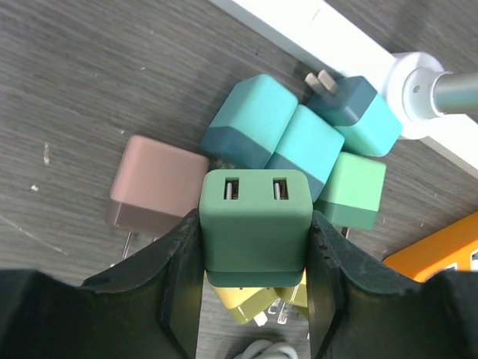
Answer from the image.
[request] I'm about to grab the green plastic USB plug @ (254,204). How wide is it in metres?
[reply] approx. 0.039 m
